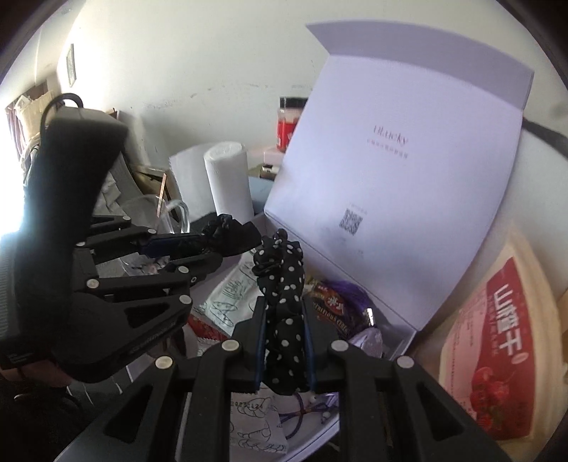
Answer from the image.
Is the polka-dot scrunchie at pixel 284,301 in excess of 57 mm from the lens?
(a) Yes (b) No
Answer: a
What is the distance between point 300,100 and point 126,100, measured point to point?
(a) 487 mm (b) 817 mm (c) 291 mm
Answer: b
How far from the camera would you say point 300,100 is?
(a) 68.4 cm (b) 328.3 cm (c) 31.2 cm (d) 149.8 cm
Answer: c
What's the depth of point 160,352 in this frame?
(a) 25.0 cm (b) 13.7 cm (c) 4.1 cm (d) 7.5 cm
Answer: b
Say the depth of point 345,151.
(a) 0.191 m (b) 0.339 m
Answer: a
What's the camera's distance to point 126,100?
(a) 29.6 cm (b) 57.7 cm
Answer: b
